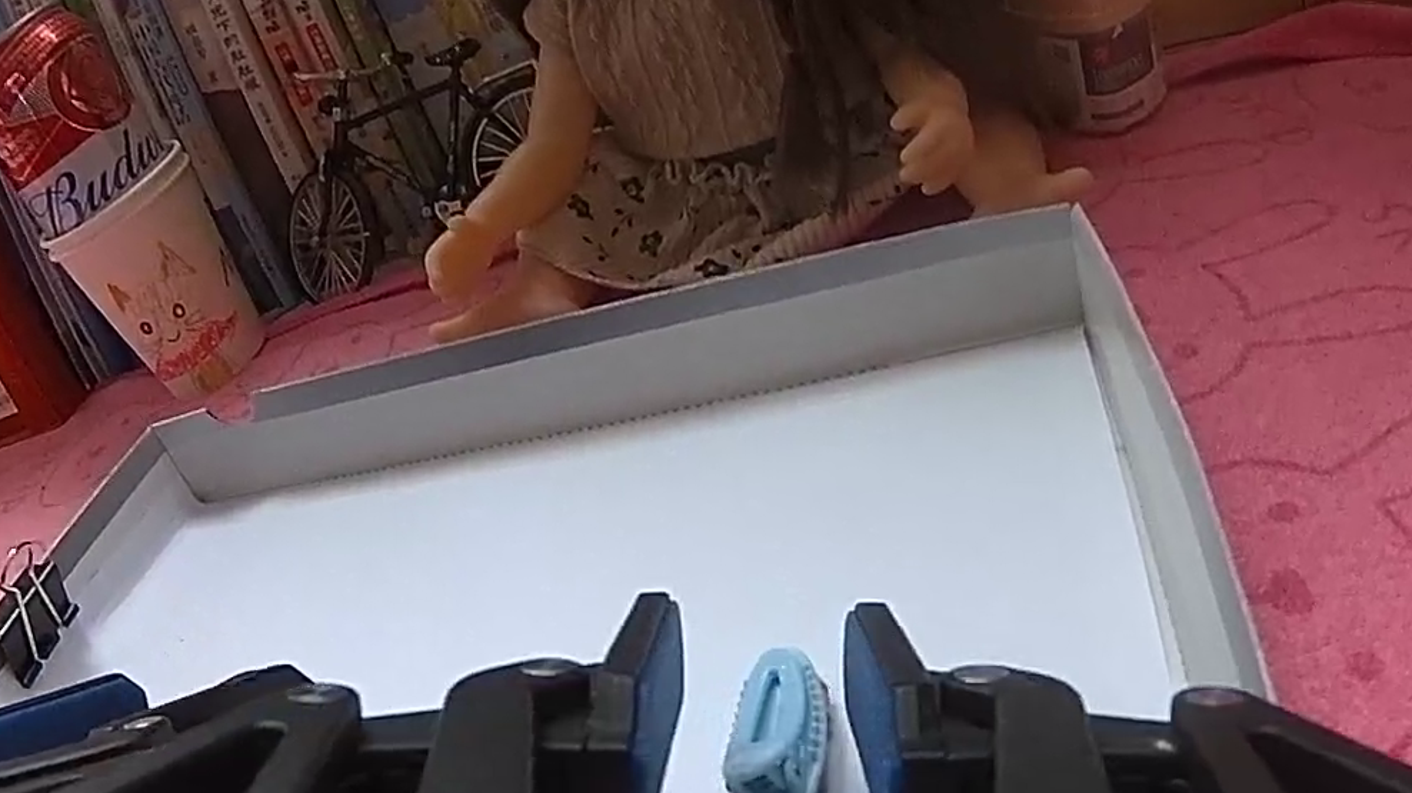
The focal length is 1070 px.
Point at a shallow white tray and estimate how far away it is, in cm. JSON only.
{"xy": [1169, 442], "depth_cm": 17.7}
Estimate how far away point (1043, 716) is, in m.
0.087
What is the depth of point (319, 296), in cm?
47.2
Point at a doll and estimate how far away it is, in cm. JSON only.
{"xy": [698, 27], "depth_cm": 33.3}
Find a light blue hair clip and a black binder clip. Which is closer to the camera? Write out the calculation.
Light blue hair clip: at (779, 735), depth ≈ 17.4 cm
Black binder clip: at (19, 606), depth ≈ 24.5 cm
Comparison: 17.4 < 24.5
Closer to the camera: light blue hair clip
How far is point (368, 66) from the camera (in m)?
0.448
